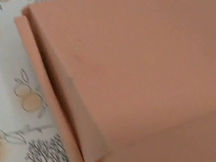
The distance from the camera to point x=87, y=6 is 14.8cm.
For point x=173, y=37 versus point x=26, y=113, closer to the camera is point x=173, y=37.
The distance from the camera to point x=91, y=52 comes out to 12.4cm.
The z-distance from the camera to point x=73, y=15 is 14.2cm.
Relative to the camera, point x=3, y=127 sits at a depth of 16.1cm.
